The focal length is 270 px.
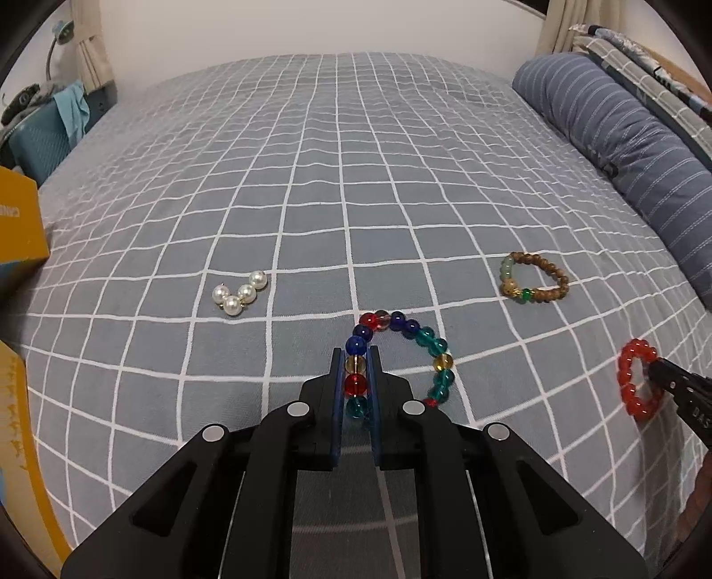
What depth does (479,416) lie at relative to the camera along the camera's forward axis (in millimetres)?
116

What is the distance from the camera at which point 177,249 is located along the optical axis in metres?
0.178

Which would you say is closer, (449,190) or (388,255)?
(388,255)

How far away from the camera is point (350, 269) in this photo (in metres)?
0.173

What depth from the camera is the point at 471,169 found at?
0.960 feet

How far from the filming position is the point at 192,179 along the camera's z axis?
9.77 inches

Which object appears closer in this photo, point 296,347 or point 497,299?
point 296,347

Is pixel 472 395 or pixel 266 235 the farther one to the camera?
pixel 266 235

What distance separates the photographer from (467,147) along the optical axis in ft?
1.120

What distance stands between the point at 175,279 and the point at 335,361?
0.435 ft

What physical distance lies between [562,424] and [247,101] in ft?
2.226

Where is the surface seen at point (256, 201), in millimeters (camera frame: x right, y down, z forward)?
(-85, -79, 218)

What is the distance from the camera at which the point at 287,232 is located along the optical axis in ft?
0.635

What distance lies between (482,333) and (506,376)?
0.030 m

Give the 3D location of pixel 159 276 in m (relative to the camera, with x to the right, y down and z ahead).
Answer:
(-0.141, -0.012, 0.162)

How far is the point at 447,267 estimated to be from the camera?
0.586ft

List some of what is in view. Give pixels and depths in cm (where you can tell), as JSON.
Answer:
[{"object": "brown wooden bead bracelet", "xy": [536, 279]}, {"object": "multicoloured glass bead bracelet", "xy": [427, 343]}, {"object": "yellow box", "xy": [20, 223]}, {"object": "grey checked bedsheet", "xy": [356, 178], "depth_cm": 24.9}, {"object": "blue striped pillow", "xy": [632, 156]}]

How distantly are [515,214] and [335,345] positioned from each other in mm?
222
